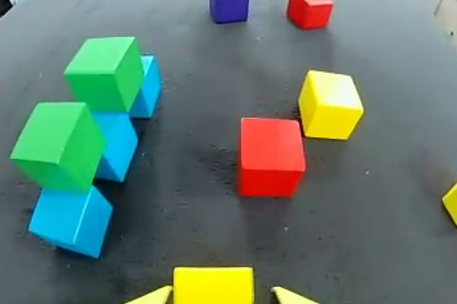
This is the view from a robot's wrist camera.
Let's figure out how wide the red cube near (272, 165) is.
Approximately 31 mm.

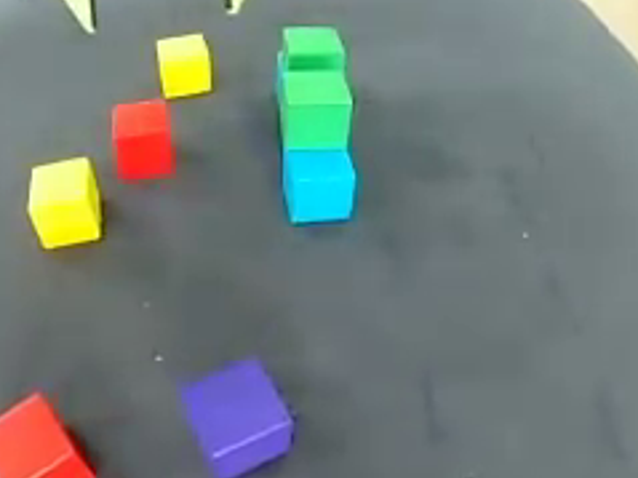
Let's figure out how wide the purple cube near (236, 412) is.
Approximately 31 mm.

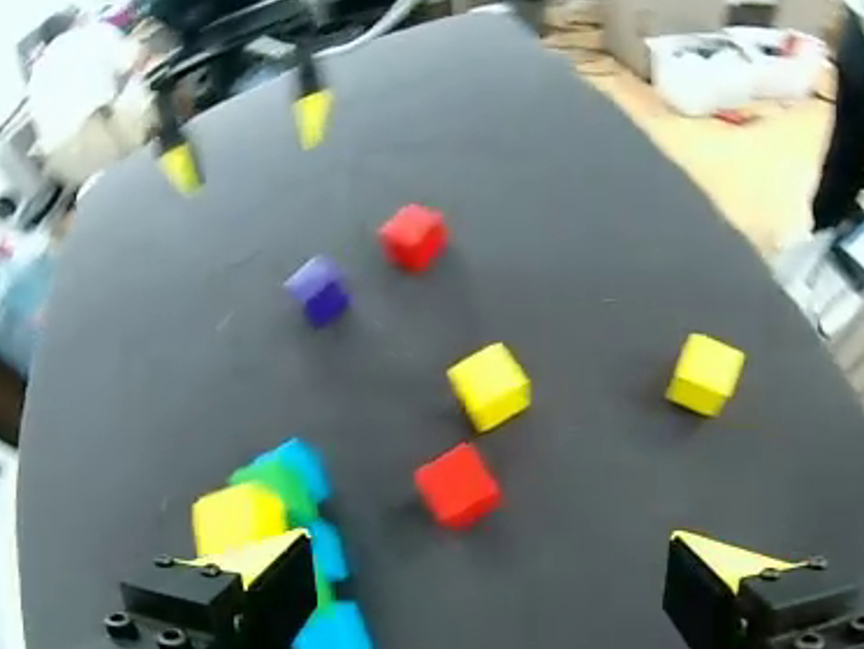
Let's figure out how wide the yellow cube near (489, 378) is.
Approximately 35 mm.

